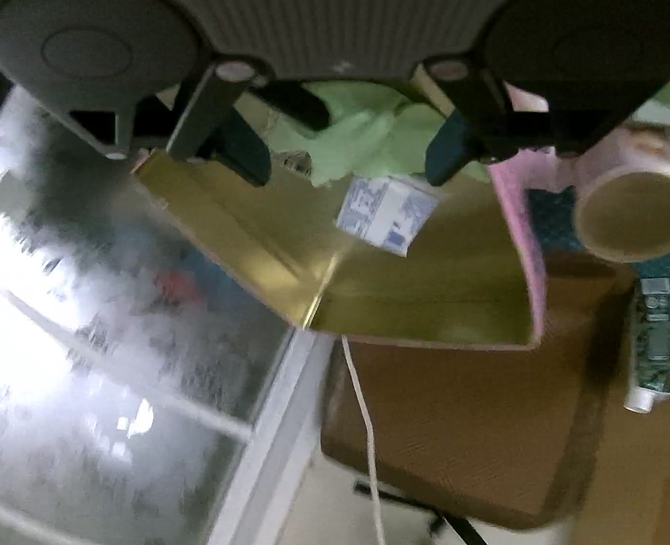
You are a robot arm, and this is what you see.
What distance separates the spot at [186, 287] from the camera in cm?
Estimated at 46.6 cm.
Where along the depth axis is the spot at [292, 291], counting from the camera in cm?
45.0 cm.
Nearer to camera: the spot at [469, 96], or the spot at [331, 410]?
The spot at [469, 96] is nearer the lens.
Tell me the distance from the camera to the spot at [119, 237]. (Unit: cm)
I'd say 40.3 cm.
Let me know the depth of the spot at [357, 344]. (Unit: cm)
The depth is 51.6 cm.
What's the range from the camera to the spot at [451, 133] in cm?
Roughly 11.3 cm from the viewpoint.
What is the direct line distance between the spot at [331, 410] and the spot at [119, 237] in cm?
38.0 cm or so.
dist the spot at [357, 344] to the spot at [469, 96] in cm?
Looks like 47.1 cm.
